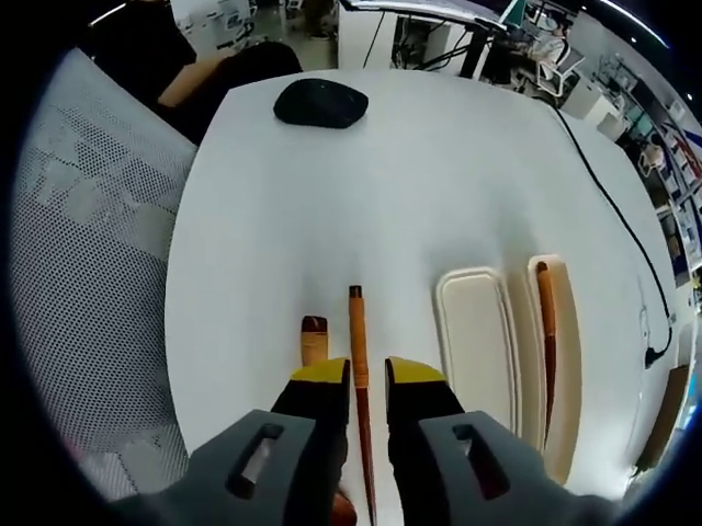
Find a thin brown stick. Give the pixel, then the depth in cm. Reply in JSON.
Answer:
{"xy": [355, 329], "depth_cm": 13.5}

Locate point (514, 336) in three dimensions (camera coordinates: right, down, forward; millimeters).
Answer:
(109, 58, 135)

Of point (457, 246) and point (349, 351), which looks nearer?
point (349, 351)

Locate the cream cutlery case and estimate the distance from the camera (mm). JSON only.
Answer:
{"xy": [476, 340], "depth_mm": 135}

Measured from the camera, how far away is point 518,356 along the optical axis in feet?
0.426

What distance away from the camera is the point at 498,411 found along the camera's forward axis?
116 mm

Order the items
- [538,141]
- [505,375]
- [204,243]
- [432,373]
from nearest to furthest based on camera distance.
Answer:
[432,373], [505,375], [204,243], [538,141]

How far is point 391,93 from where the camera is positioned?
0.765ft

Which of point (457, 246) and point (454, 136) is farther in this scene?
point (454, 136)

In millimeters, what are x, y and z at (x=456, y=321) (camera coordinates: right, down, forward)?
(61, 43, 140)

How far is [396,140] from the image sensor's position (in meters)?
0.199

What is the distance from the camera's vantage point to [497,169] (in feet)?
0.643

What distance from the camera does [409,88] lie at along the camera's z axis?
0.796ft

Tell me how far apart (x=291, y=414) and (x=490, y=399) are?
0.438 ft

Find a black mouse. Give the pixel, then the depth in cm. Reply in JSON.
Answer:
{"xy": [319, 103], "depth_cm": 18.4}

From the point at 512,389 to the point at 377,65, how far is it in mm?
2082

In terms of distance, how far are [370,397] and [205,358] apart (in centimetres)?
11.4

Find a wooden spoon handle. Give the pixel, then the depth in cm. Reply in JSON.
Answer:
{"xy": [313, 338], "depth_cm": 12.9}

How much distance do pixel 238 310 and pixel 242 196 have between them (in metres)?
0.093

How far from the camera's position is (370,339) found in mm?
136

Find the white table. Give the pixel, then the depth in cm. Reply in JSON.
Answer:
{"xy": [361, 187], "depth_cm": 17.6}

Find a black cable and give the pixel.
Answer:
(616, 209)

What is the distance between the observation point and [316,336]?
129mm
